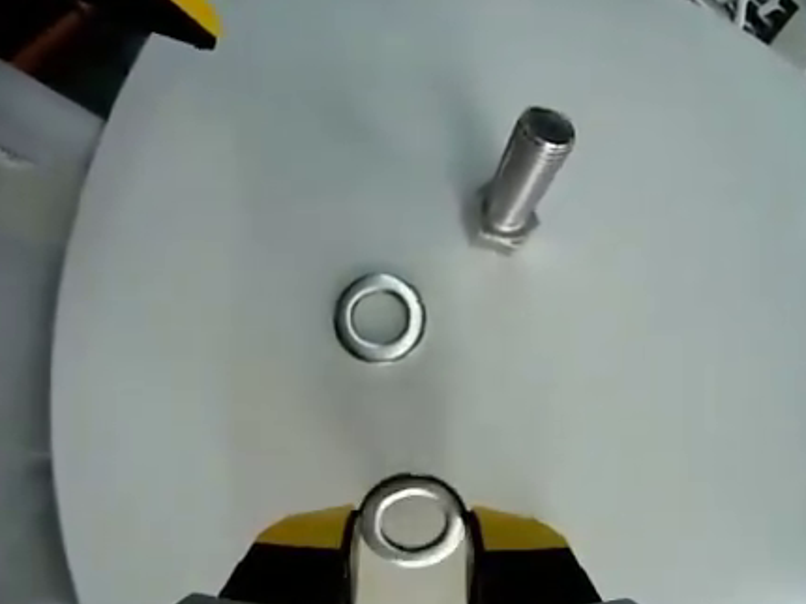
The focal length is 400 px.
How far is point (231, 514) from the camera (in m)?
0.136
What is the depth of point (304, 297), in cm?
15.6
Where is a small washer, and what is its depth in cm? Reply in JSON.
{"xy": [373, 284], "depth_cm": 15.6}
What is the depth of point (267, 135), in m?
0.174
